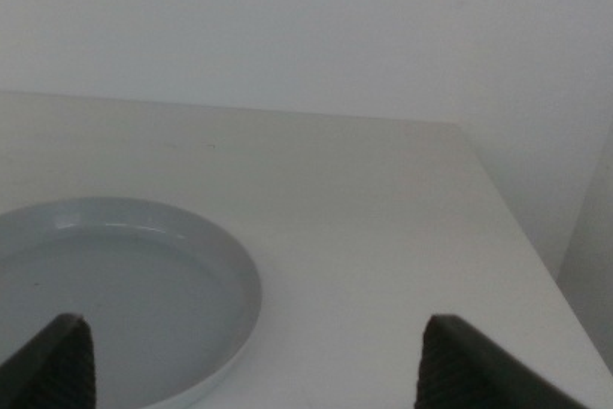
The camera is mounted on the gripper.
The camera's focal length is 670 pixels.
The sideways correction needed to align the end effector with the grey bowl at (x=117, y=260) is 7.6 cm left.
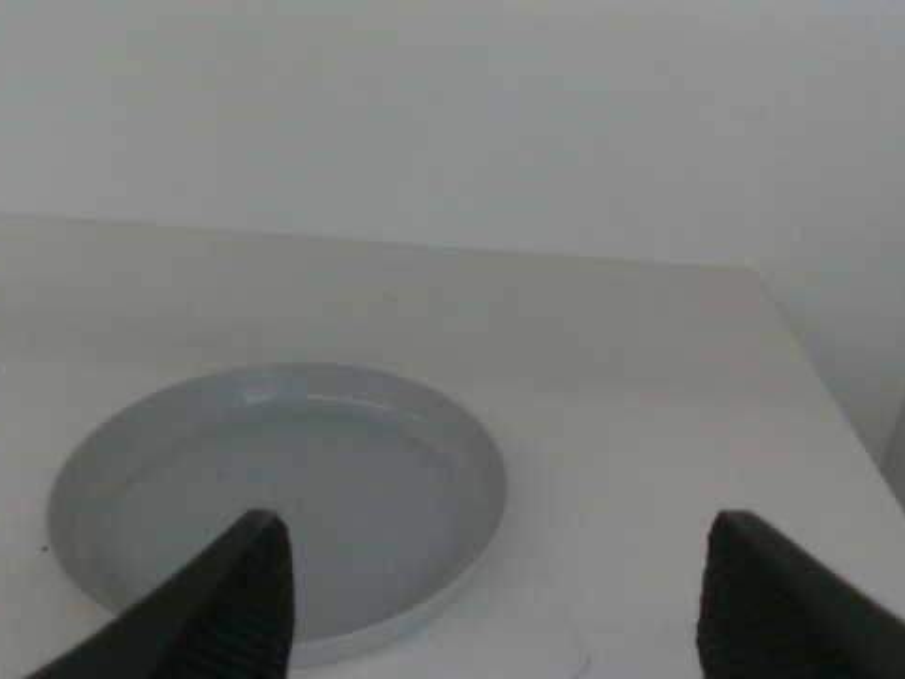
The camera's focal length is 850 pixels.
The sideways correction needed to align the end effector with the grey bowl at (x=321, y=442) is 7.6 cm left.
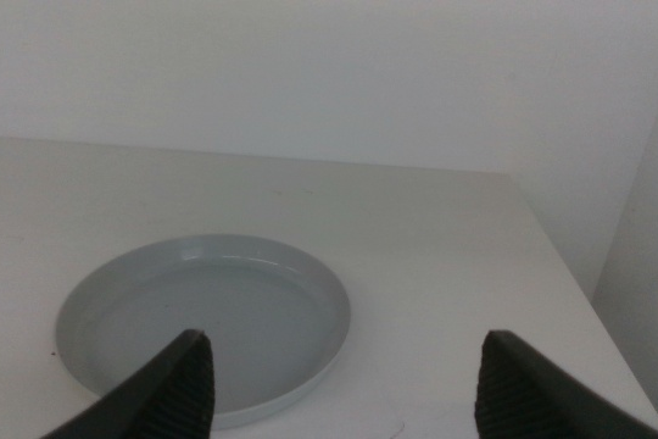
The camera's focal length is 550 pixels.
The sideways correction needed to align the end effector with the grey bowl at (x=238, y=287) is 7.1 cm left.
